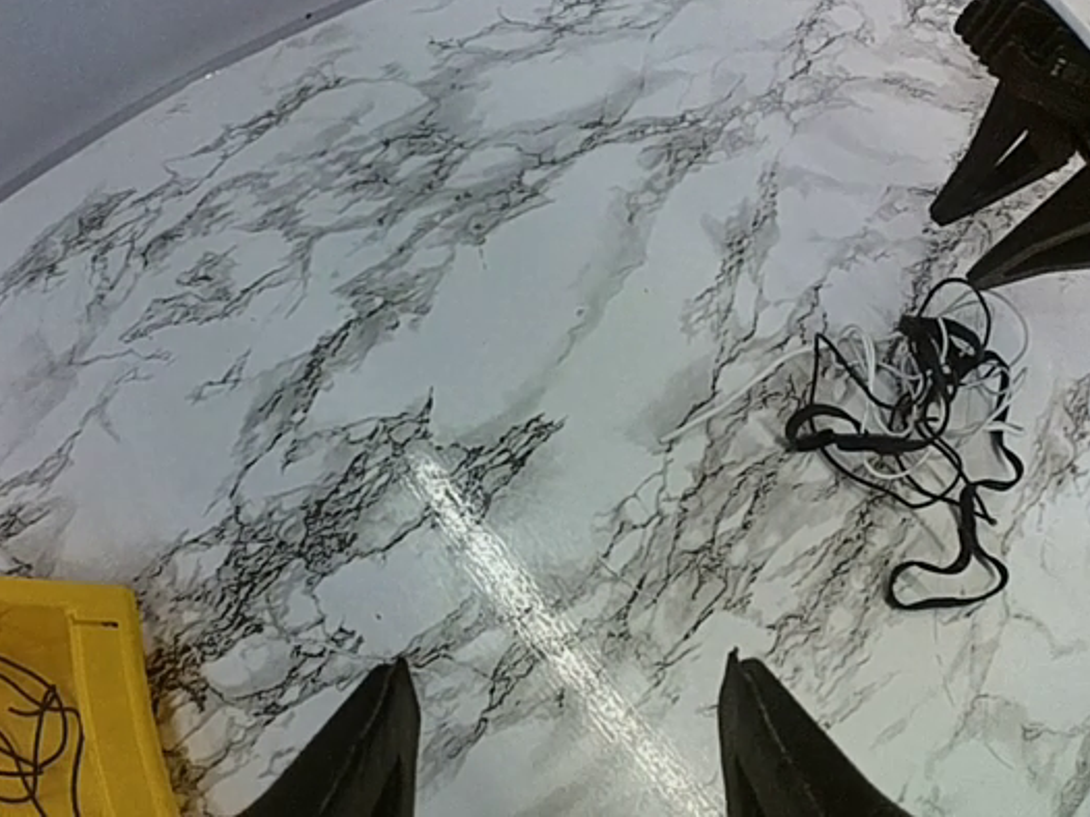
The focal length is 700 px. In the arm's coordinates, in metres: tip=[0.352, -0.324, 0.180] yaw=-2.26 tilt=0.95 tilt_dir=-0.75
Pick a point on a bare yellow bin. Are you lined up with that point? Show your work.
Bare yellow bin: at (67, 631)
Spot straight below the gripper: (537, 698)
Gap right in the image ≈ -0.178 m
Gap up in the image ≈ 0.005 m
Image right, in the arm's axes = (cos(yaw), sin(yaw)) = (cos(-2.26), sin(-2.26)) = (-0.636, -0.772)
Image up, in the arm's axes = (-sin(yaw), cos(yaw)) = (0.772, -0.636)
Move = gap right × image right + gap up × image up = -0.178 × (-0.636, -0.772) + 0.005 × (0.772, -0.636) = (0.117, 0.134) m
Goal = tip + move = (0.352, -0.324) + (0.117, 0.134) = (0.469, -0.190) m
Length of the move = √(0.117² + 0.134²) = 0.178 m
Lined up (within 0.02 m)? 0.178 ≥ 0.02, so no
